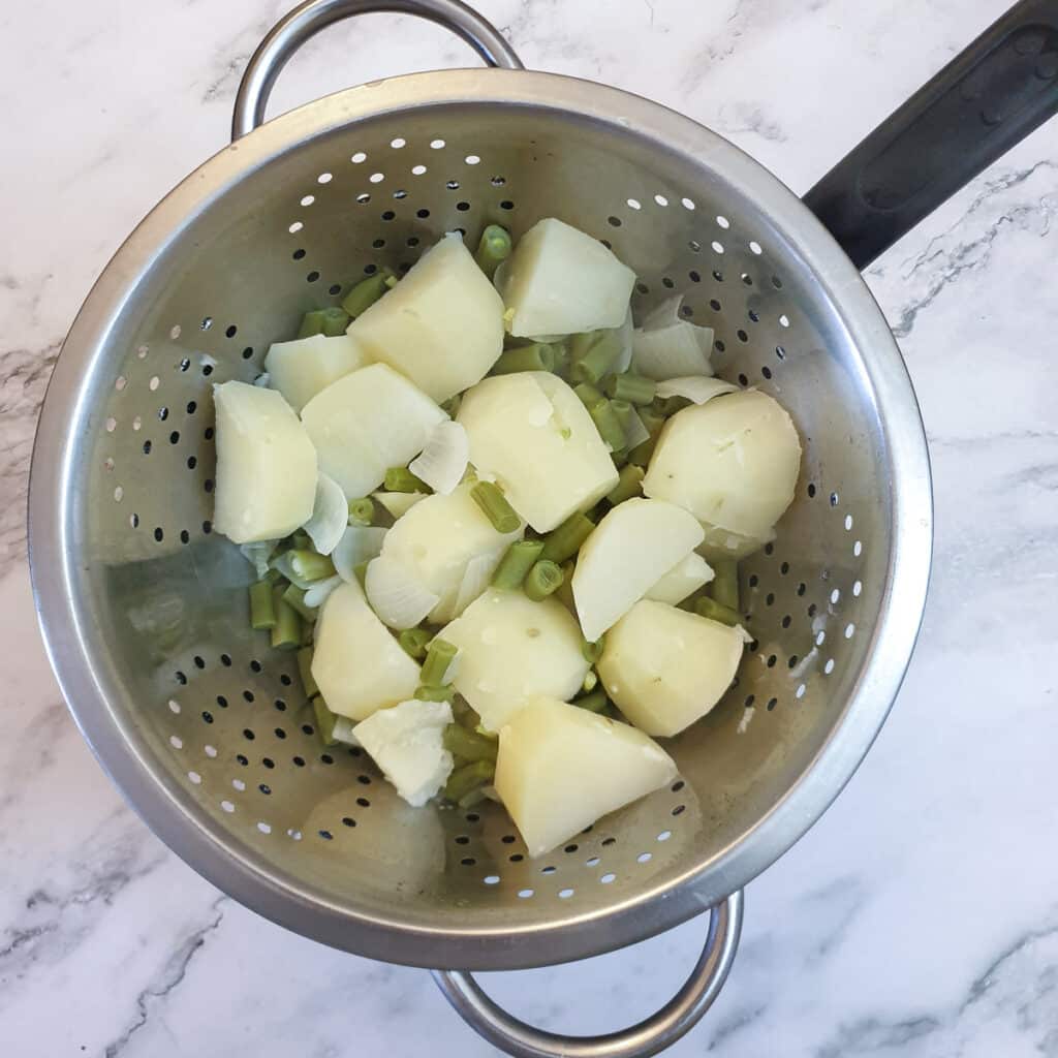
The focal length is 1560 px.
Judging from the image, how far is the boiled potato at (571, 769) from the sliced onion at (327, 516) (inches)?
4.1

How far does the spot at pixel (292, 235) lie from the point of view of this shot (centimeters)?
45.2

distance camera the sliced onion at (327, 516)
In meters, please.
0.465

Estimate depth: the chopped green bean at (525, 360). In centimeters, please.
47.1

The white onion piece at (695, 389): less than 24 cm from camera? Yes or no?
no

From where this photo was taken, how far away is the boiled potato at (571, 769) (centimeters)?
43.9

